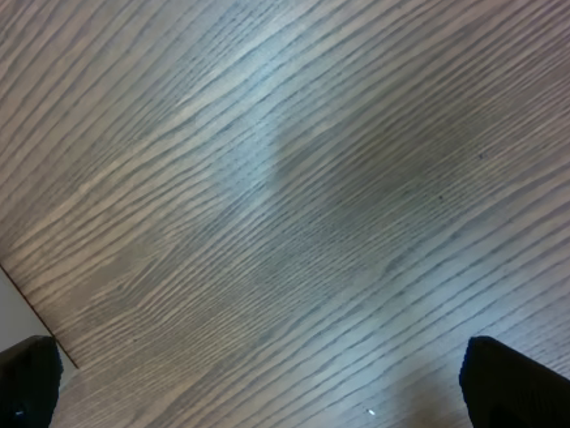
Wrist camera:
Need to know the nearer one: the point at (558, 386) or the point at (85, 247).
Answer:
point at (558, 386)
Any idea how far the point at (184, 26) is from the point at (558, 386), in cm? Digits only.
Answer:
25.7
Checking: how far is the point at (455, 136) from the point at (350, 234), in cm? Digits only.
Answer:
8.8
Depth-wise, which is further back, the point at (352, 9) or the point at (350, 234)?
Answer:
point at (350, 234)
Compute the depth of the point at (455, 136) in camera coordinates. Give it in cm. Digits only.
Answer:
26.2
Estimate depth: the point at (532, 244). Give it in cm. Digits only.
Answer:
27.6
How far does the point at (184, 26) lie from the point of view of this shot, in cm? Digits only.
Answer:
25.6
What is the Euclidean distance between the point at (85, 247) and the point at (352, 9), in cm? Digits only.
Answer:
24.2
